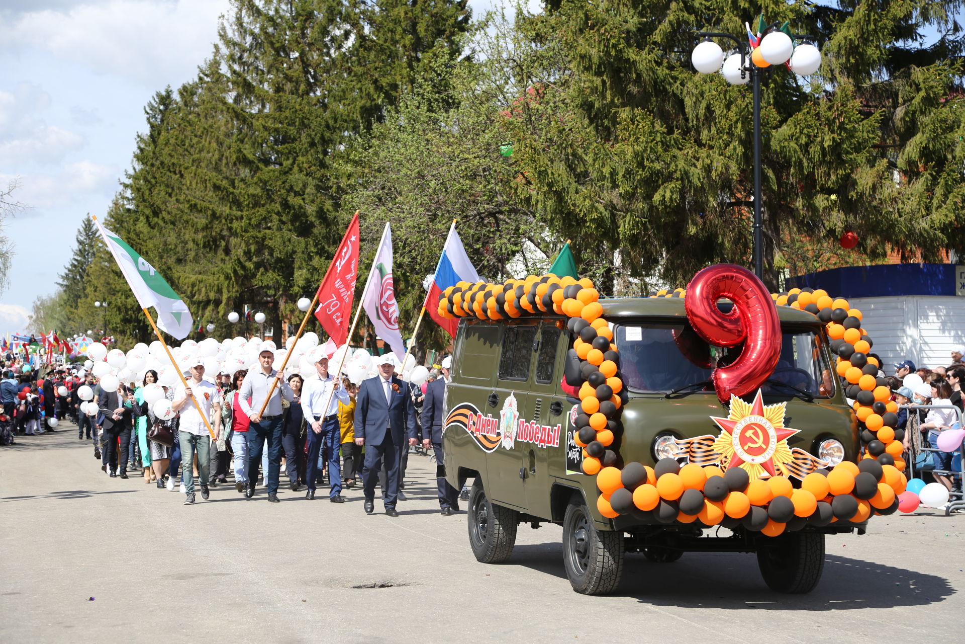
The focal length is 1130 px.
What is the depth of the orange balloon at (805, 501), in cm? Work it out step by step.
Endpoints: (803, 489), (804, 517)
Actual size ≈ 20.1 cm
Size in pixels = √((804 − 803)² + (517 − 489)²) = 28 px
Distance from the camera = focal length × actual size / size in pixels = 1130 × 20.1 / 28 = 811.2 cm
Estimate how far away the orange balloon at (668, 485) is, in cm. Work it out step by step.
Endpoints: (656, 487), (684, 487)
Actual size ≈ 19.2 cm
Size in pixels = 684 − 656 = 28 px
Distance from the camera = focal length × actual size / size in pixels = 1130 × 19.2 / 28 = 774.9 cm
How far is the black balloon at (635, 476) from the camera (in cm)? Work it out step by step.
Endpoints: (621, 482), (645, 467)
Actual size ≈ 19.3 cm
Size in pixels = √((645 − 621)² + (482 − 467)²) = 28 px
Distance from the camera = focal length × actual size / size in pixels = 1130 × 19.3 / 28 = 778.9 cm
